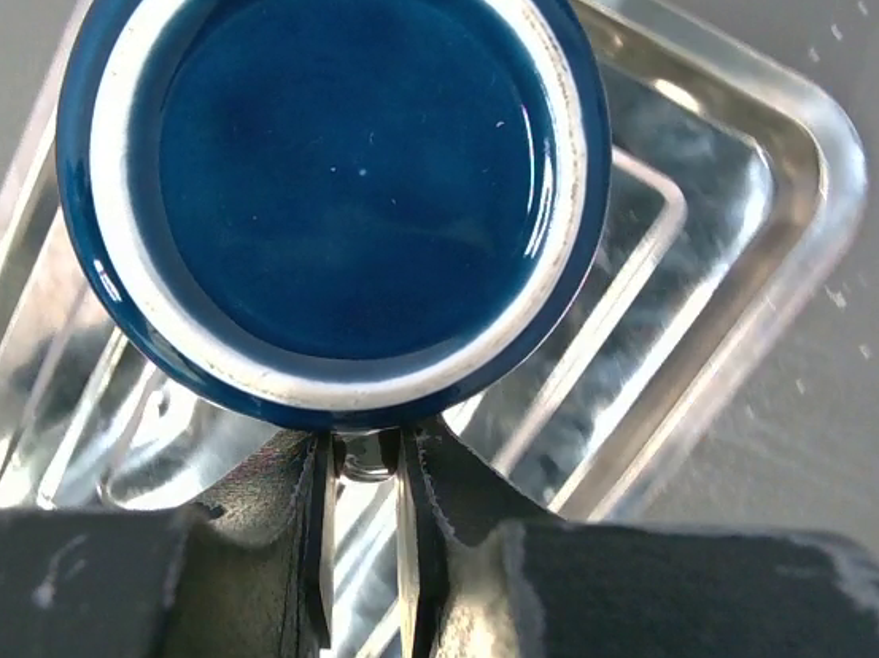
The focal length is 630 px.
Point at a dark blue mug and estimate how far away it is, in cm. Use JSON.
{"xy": [333, 142], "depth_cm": 8.8}
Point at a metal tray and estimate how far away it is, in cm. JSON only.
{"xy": [739, 197], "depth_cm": 19.2}
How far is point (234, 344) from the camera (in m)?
0.089
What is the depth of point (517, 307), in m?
0.093
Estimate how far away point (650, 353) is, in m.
0.204
